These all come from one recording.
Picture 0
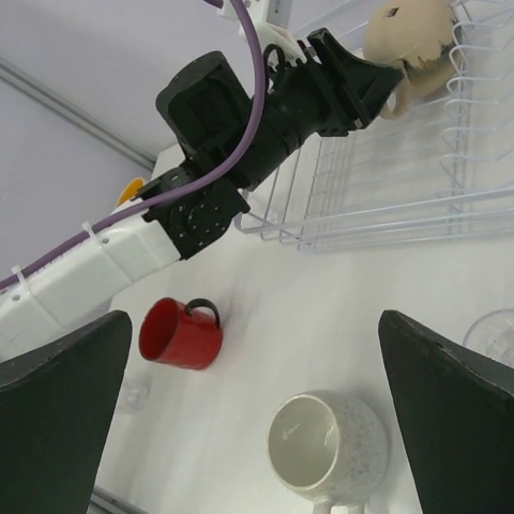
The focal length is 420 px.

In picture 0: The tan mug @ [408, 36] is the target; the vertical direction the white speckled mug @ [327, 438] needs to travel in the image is up.
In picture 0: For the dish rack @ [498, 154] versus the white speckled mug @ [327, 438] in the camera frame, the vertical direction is up.
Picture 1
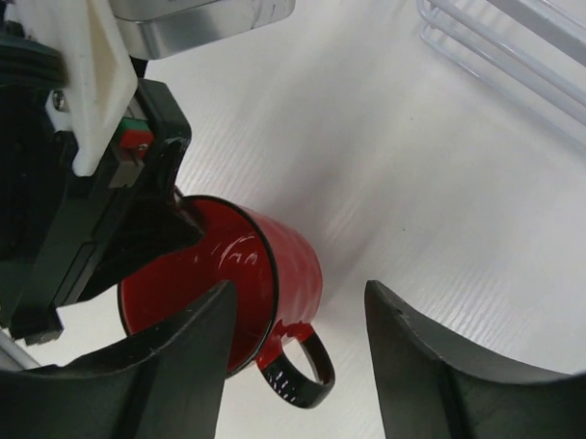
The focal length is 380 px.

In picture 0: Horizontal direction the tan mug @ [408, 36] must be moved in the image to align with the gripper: left.
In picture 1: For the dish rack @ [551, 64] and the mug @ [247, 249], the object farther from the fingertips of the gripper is the dish rack.
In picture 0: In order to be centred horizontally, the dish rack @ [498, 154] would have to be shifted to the left.
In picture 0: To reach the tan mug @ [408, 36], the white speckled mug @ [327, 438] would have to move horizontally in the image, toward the right.
